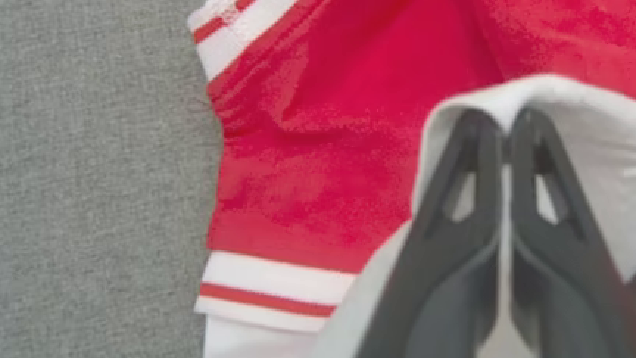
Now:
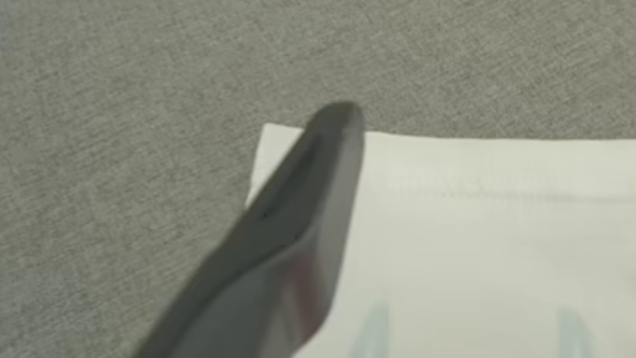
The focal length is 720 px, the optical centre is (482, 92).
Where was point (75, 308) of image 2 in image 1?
out of view
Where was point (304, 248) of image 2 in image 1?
on the gripper
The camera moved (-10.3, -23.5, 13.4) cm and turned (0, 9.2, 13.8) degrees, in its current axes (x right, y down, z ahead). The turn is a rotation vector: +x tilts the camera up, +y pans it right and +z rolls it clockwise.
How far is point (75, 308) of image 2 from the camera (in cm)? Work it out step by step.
In image 1: out of view, so can't triangulate
Depth ≈ 17.9 cm
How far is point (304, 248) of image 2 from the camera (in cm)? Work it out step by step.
In image 1: it moves with the camera, so can't triangulate
Depth ≈ 8.1 cm
